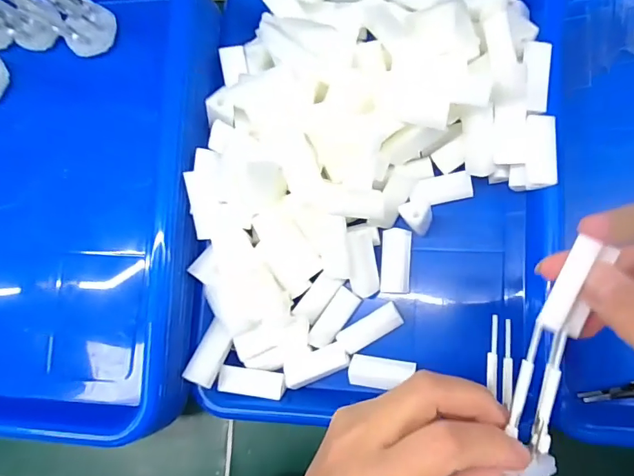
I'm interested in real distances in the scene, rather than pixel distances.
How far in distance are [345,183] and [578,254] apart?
0.15 metres

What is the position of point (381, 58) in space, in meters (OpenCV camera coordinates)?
(0.044, -0.116, 0.294)

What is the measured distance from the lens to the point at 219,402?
325mm

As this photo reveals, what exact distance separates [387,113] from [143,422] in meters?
0.25

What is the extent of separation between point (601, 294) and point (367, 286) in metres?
0.16

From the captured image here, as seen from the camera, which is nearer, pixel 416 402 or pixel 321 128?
pixel 416 402

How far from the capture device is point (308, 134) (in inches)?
11.37

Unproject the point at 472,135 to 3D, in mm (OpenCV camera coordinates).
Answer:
(104, -67, 286)

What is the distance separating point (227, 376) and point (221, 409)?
22 mm

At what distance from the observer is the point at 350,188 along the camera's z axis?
28.8 centimetres

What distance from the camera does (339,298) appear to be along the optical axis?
32.3 centimetres

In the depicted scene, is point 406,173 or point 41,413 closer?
point 406,173

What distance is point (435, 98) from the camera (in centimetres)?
27.3

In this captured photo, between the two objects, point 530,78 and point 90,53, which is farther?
point 90,53

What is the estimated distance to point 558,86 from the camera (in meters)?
0.28

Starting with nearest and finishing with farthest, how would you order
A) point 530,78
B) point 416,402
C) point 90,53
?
1. point 416,402
2. point 530,78
3. point 90,53

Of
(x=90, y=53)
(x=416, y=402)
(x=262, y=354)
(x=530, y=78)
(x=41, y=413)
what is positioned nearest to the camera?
(x=416, y=402)

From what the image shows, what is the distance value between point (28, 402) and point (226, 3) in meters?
0.43

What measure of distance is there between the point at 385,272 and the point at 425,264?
3.0 cm

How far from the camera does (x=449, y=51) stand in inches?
10.78

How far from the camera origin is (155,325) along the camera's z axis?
0.31m

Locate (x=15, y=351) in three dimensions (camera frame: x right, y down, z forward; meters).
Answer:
(-0.285, 0.111, 0.491)

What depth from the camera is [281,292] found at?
322 mm
